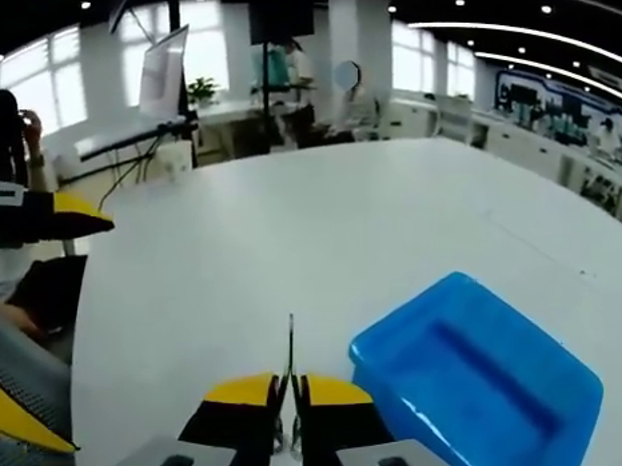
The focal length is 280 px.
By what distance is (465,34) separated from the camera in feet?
13.578

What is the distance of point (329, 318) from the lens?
232 mm

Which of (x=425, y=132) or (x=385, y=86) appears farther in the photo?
(x=385, y=86)

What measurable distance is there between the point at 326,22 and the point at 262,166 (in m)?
4.582

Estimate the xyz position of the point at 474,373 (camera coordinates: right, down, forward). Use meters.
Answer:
(0.129, 0.106, 0.173)

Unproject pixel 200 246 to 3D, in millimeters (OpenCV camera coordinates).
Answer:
(-133, 16, 324)

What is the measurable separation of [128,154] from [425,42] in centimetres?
570.9

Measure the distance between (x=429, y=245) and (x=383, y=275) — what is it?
93 millimetres

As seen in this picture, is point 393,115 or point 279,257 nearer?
point 279,257

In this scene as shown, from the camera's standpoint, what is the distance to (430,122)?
2.696 m

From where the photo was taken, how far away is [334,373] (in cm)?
18.5

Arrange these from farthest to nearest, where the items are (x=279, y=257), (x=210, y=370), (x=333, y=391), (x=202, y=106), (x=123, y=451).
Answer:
(x=202, y=106)
(x=279, y=257)
(x=210, y=370)
(x=123, y=451)
(x=333, y=391)

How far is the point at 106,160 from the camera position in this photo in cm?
331.9

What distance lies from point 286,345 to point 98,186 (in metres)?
3.768

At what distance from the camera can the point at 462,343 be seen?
0.639 feet

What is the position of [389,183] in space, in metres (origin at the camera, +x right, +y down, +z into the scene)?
(0.146, -0.092, 0.508)

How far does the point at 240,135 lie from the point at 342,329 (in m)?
2.590

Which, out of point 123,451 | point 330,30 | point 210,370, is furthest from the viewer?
point 330,30

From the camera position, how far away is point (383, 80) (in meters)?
3.809

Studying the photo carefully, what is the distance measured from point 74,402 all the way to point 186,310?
137 millimetres

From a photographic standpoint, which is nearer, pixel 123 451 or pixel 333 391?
pixel 333 391

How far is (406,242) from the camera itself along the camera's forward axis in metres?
0.336

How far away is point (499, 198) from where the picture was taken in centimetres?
48.0
